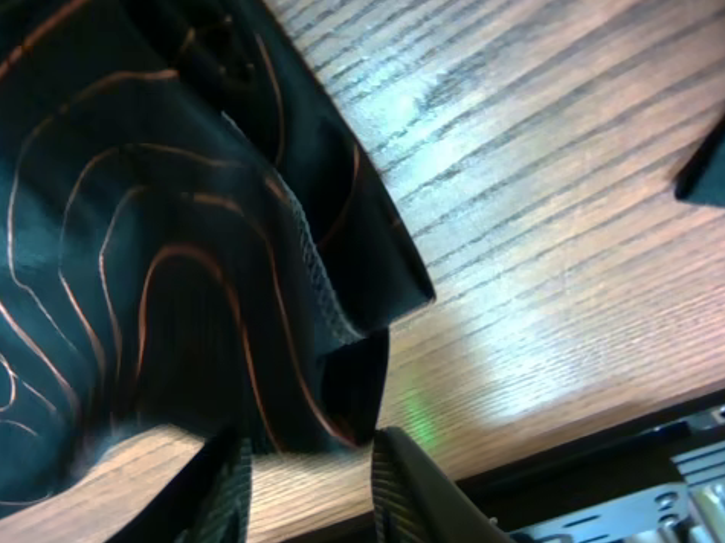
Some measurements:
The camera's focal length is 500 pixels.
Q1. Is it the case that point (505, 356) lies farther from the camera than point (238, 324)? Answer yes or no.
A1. Yes.

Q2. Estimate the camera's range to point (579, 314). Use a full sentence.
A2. Point (579, 314) sits 165 millimeters from the camera.

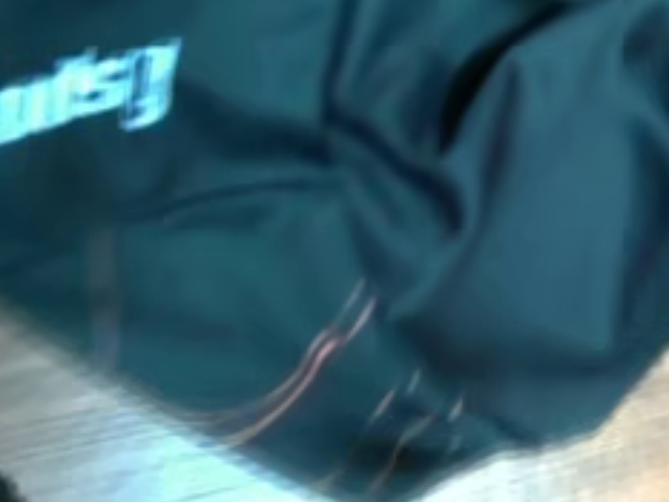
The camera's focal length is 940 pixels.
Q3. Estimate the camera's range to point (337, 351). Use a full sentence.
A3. Point (337, 351) sits 196 millimeters from the camera.

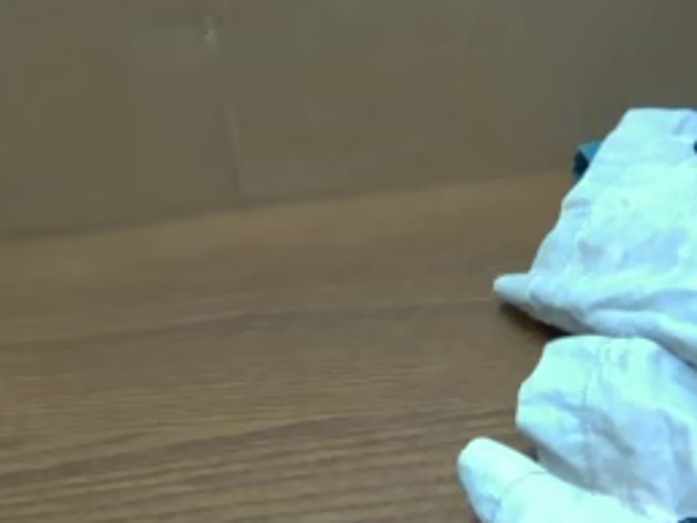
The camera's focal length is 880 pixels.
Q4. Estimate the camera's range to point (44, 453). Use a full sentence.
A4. Point (44, 453) sits 414 millimeters from the camera.

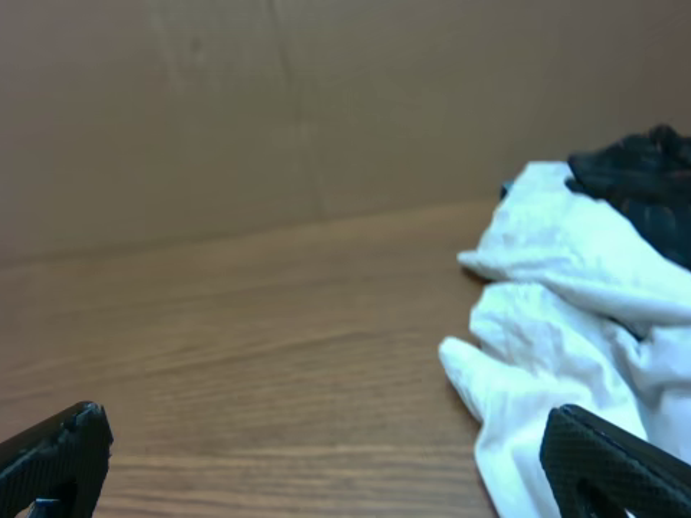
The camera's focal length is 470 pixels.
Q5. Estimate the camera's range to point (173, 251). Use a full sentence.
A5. Point (173, 251) sits 645 millimeters from the camera.

